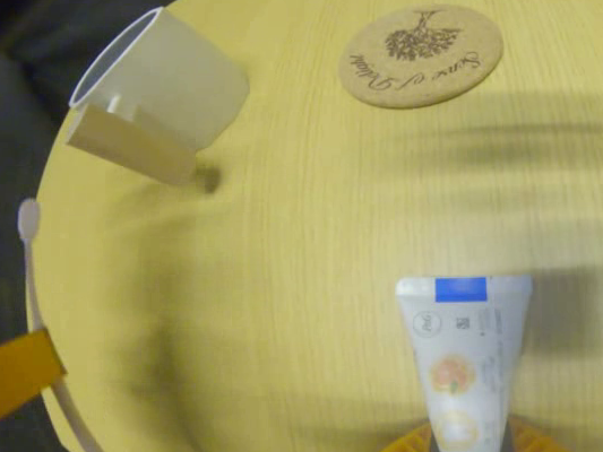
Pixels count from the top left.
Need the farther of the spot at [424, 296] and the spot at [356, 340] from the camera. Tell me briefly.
the spot at [356, 340]

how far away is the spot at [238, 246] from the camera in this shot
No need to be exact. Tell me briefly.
24 cm, roughly.

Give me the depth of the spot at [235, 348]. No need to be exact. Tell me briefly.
I'd estimate 22 cm.

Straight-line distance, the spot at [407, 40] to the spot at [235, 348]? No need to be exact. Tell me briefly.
They're about 24 cm apart.

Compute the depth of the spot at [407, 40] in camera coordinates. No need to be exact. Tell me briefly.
21 cm, roughly.

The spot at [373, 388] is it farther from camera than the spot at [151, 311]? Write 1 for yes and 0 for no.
0

